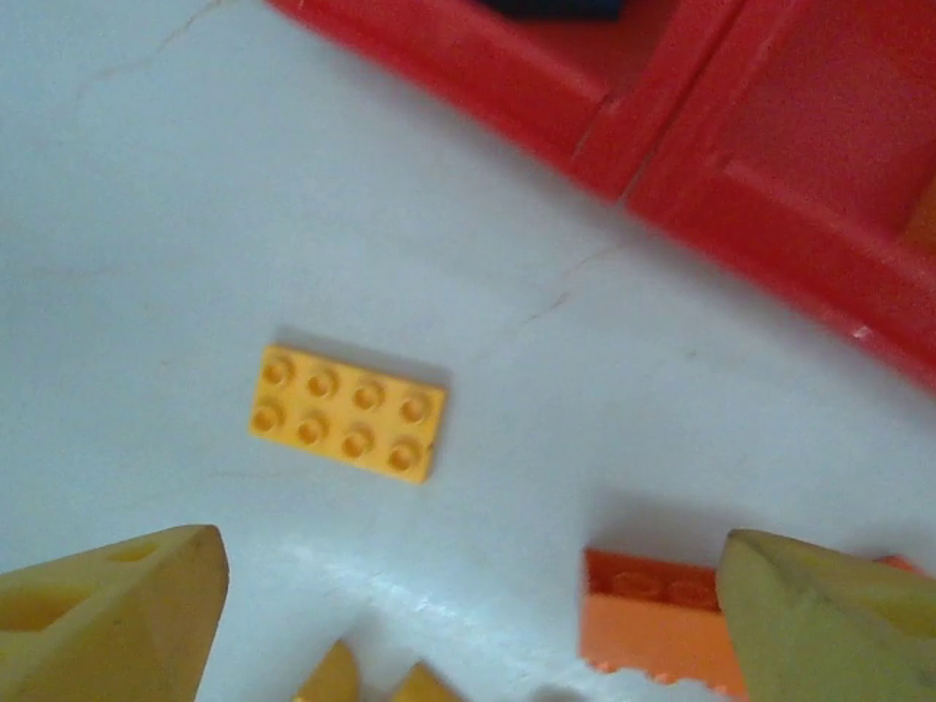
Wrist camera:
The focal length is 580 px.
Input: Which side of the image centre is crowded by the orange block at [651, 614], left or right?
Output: right
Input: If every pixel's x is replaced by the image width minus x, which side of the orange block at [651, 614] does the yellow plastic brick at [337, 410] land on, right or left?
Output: right
